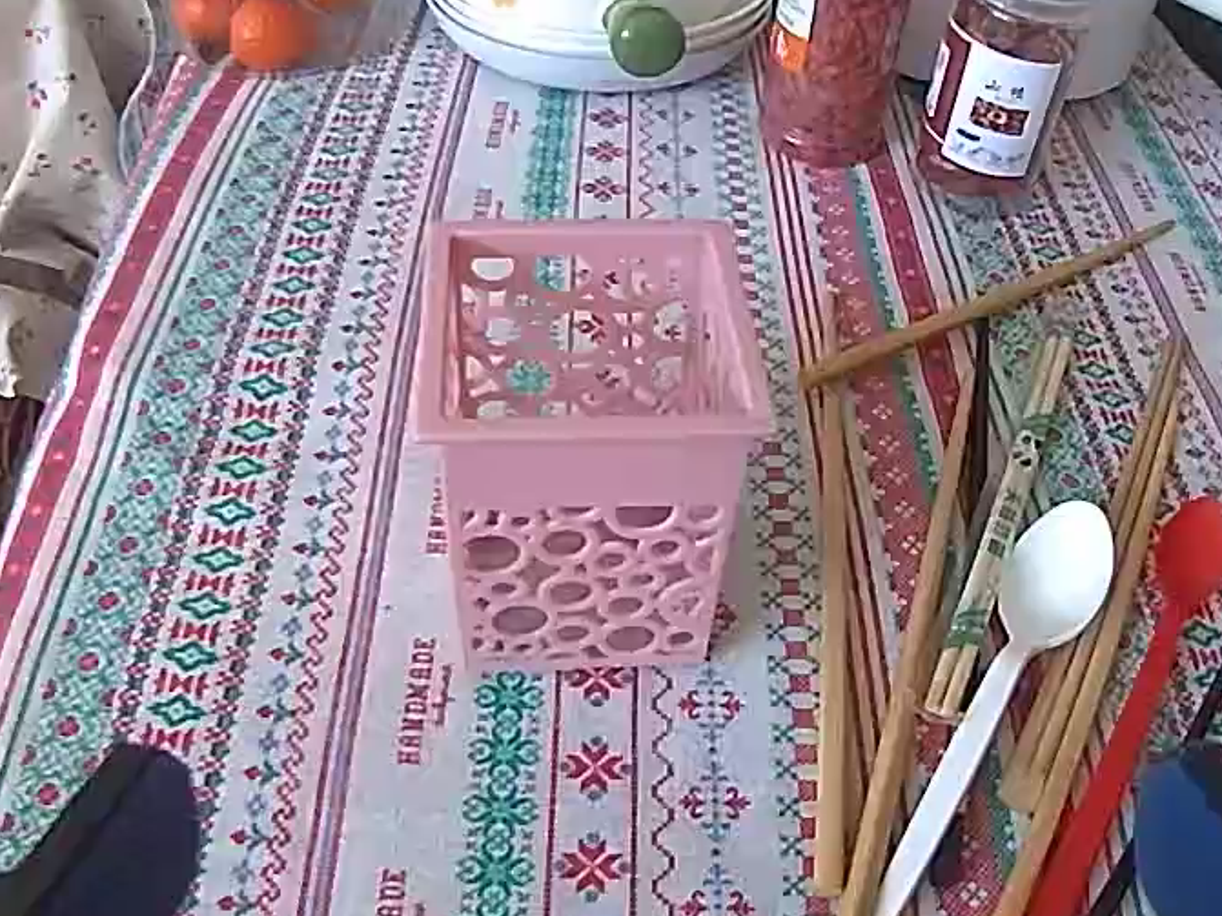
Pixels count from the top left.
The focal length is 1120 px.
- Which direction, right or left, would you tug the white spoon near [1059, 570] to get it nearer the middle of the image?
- left
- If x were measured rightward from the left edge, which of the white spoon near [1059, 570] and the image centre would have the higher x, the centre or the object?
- the object
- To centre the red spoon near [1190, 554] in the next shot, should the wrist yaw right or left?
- right
